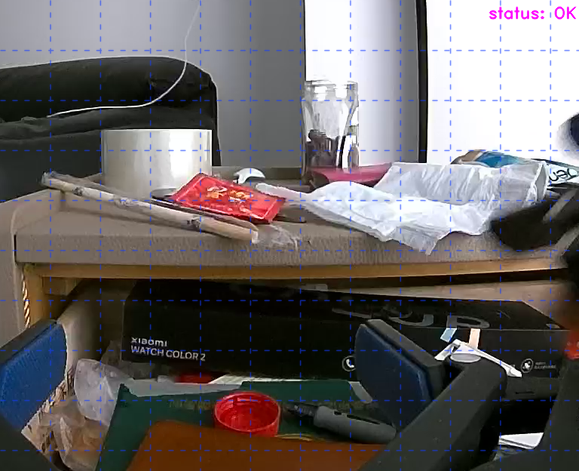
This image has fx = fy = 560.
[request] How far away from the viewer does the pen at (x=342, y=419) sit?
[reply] 9.5 in from the camera.
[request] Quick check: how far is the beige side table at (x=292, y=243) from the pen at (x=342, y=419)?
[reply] Roughly 3.4 in in a straight line.
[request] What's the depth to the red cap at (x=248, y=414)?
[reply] Estimated at 9.6 in.
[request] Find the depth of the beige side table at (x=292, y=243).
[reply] 10.6 in.
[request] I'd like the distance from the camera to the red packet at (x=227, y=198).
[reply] Roughly 12.3 in from the viewpoint.
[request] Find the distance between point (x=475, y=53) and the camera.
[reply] 38.7 in.
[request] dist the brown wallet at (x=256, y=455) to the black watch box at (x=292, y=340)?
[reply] Just about 3.6 in.
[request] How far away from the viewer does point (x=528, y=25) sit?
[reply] Estimated at 37.0 in.
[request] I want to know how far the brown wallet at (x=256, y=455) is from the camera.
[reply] Around 8.4 in.
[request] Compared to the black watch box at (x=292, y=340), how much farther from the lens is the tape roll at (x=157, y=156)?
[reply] by 4.0 in
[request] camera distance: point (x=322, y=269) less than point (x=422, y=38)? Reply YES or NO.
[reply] YES
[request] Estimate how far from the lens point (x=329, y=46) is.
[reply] Roughly 45.5 in from the viewpoint.
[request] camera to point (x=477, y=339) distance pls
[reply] 12.3 in or so.
